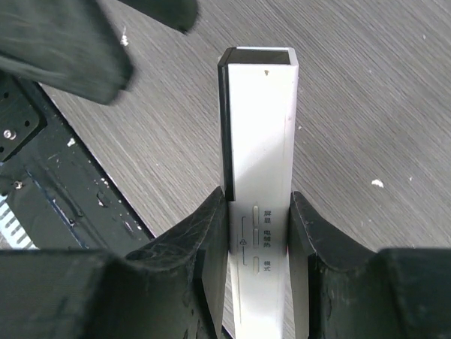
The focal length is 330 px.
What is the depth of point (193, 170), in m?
0.307
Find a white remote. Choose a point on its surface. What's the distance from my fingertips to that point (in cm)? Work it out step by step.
Where the fingertips would meet: pixel (259, 196), depth ≈ 14.9 cm
White remote: pixel (256, 68), depth ≈ 9.7 cm
Forward = object depth - fingertip depth = 9.7 - 14.9 = -5.2 cm
Right of the fingertips ≈ 0.0 cm
Down from the fingertips ≈ -4.4 cm
Distance = sqrt(forward^2 + right^2 + down^2) = sqrt((-5.2)^2 + 0.0^2 + (-4.4)^2) = 6.8 cm
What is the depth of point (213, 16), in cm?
30.9
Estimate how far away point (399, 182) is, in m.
0.276
